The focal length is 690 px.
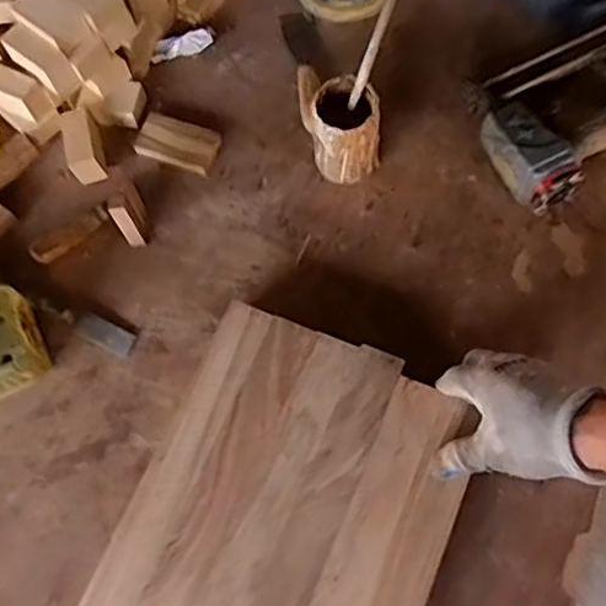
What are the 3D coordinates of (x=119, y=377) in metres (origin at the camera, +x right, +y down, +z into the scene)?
(-0.175, 0.072, 0.662)

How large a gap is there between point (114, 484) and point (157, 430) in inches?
2.39

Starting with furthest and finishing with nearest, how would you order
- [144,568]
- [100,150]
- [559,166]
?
[100,150]
[559,166]
[144,568]

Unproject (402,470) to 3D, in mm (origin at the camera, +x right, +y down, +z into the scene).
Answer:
(84, 141, 578)

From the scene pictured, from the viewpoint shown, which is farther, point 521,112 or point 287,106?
point 287,106

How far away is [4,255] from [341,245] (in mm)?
335

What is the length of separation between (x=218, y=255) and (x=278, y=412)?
0.611 feet

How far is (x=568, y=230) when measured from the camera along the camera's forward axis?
2.267 ft

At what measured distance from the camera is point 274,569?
0.560 metres

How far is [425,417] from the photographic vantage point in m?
0.591

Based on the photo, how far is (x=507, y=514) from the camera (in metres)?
0.596

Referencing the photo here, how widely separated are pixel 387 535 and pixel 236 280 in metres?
0.284

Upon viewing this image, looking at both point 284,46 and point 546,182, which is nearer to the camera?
point 546,182

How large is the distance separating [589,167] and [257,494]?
1.544 ft

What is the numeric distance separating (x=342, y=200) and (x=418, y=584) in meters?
0.373

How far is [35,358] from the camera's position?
0.621 metres

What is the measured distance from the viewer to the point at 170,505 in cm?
58.0

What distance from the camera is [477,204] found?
0.711 m

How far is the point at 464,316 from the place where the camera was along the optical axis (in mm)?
664

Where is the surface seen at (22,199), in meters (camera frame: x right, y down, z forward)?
(-0.288, -0.106, 0.713)

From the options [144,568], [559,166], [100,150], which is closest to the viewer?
[144,568]

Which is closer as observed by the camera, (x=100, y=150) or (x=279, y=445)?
(x=279, y=445)

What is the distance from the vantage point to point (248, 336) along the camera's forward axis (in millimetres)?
625
